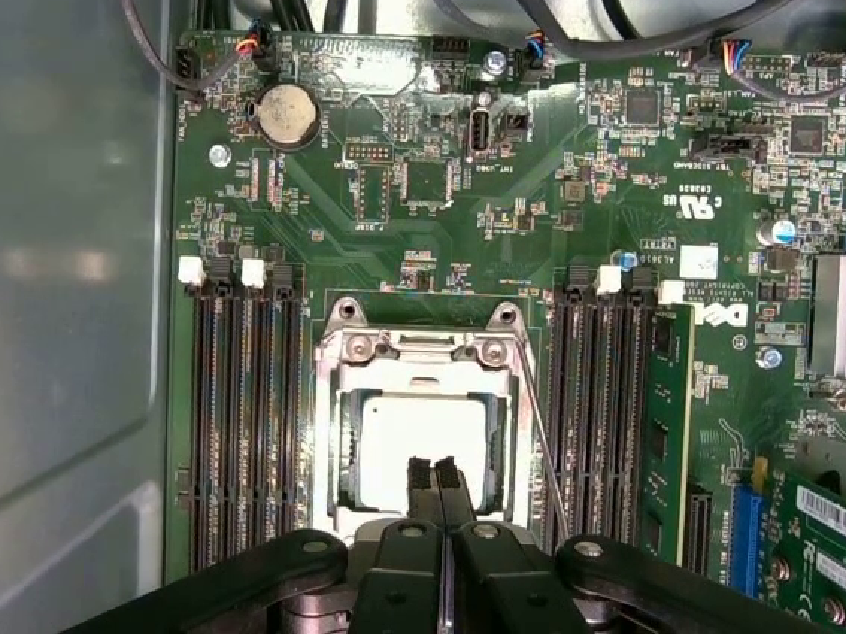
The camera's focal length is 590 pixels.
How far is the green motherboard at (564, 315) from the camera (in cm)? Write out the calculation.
Actual size ≈ 22.8 cm
Endpoints: (171, 304), (811, 323)
Size in the image = √((811 - 171)² + (323 - 304)²) = 640 px
Distance = focal length · actual size / size in the image = 590 · 22.8 / 640 = 21.0 cm
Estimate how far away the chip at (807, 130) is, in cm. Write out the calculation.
Actual size ≈ 1.4 cm
Endpoints: (807, 115), (807, 154)
Size in the image = 154 - 115 = 39 px
Distance = focal length · actual size / size in the image = 590 · 1.4 / 39 = 21.2 cm
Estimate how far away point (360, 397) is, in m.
0.206
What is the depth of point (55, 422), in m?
0.147
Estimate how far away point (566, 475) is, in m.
0.209
